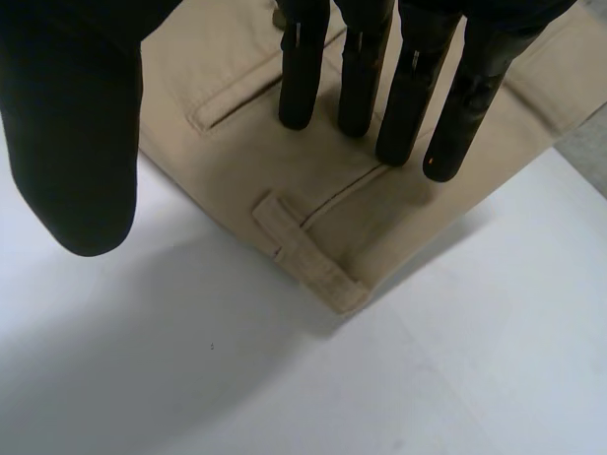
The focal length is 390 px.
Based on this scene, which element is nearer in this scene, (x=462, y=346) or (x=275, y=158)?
(x=275, y=158)

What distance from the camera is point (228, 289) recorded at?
172mm

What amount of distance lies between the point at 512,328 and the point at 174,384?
0.723 ft

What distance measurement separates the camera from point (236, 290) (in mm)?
173

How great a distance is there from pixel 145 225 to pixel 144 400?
73 mm

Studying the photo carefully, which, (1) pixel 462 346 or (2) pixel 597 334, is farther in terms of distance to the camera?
(2) pixel 597 334

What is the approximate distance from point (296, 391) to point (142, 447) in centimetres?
6.0

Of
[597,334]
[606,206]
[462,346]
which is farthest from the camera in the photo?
[606,206]

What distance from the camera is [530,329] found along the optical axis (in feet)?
0.876

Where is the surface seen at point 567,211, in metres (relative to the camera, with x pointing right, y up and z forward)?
(0.305, 0.019, 0.451)

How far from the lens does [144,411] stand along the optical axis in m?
0.130

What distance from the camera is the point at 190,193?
18.3 centimetres

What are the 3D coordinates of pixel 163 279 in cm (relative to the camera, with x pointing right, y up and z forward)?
(-5.9, -2.2, 16.1)

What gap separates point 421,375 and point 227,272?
110mm

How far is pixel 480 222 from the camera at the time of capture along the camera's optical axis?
0.322m

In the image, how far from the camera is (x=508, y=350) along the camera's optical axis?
242 millimetres

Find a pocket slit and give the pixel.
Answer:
(223, 101)

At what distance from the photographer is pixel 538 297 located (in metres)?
0.297
